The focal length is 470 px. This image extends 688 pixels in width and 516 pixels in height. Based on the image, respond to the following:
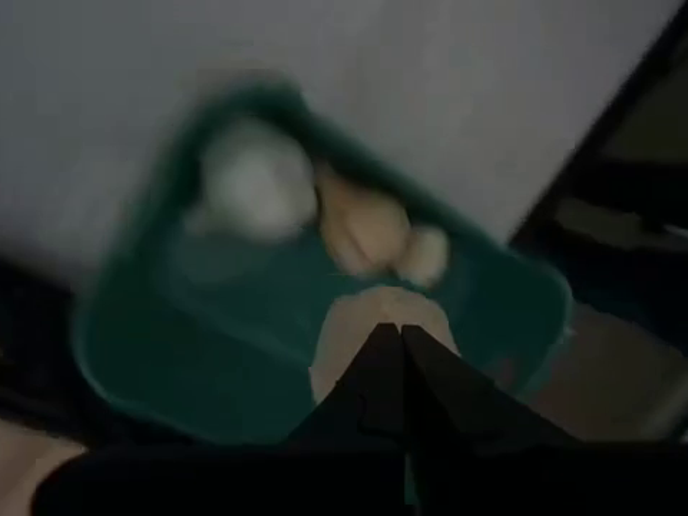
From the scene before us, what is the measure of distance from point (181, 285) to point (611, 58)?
298mm

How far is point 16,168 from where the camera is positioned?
0.229 m

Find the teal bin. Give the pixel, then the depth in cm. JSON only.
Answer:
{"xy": [158, 360], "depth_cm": 21.8}

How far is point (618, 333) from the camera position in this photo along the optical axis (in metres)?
1.416

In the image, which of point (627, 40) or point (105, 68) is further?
point (627, 40)

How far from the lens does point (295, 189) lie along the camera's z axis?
0.700ft

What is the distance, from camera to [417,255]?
248 mm

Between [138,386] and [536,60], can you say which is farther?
[536,60]

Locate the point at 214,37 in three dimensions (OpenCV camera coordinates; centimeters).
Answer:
(-6.4, -10.8, 23.1)

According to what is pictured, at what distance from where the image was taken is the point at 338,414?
0.062m

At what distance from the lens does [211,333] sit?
26.7 centimetres

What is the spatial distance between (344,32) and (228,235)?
0.126m

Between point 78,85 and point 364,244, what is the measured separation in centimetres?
15.7

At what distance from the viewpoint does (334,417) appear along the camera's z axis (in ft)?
0.201

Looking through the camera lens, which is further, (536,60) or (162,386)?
(536,60)

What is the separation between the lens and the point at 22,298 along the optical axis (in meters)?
0.230

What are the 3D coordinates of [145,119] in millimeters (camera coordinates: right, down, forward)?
(-99, -69, 236)

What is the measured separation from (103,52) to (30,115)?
46mm
